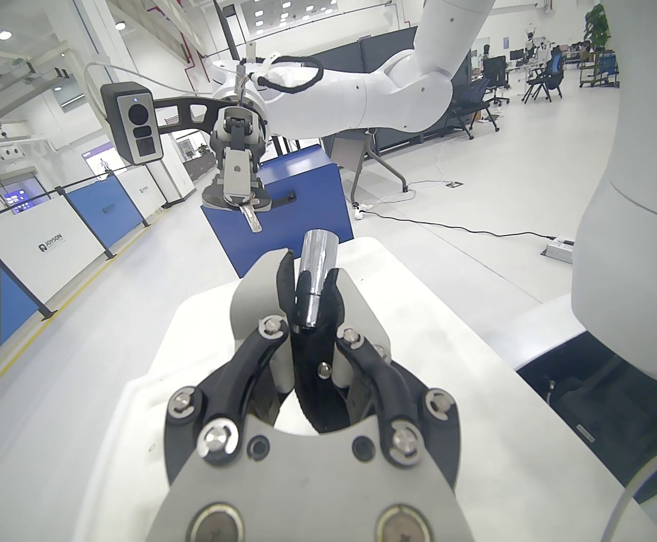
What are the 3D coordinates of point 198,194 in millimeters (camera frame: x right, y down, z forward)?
(-2777, -1941, 5812)

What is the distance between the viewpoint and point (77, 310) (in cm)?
243.2

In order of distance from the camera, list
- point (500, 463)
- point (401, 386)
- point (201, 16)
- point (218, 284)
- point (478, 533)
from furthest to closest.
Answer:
point (201, 16), point (218, 284), point (500, 463), point (478, 533), point (401, 386)

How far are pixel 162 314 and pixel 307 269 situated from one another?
2127 mm

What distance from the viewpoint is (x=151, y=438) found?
1.099ft

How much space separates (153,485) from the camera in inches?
10.91

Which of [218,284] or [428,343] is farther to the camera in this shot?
[218,284]

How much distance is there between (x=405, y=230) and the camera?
1.92 meters

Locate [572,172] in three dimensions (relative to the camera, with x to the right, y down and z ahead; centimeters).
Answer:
(220.4, -87.5, 192.2)

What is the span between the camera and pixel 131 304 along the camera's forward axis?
2.17 metres

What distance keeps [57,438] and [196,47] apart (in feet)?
25.61

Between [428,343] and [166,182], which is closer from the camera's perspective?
[428,343]

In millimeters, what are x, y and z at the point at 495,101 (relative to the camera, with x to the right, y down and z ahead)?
(3819, -3662, 4872)

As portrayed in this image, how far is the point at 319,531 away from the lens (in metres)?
0.04

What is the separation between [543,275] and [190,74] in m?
8.20

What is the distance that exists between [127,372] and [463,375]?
1797mm

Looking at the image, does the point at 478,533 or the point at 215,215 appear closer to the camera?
the point at 478,533

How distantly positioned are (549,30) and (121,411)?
8136 mm

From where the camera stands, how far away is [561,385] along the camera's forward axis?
1.781ft

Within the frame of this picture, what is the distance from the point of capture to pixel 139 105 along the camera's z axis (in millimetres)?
210

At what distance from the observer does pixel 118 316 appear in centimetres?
205.8

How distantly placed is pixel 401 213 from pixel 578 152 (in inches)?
77.63

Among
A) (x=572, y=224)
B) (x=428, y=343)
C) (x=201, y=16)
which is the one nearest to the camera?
(x=428, y=343)
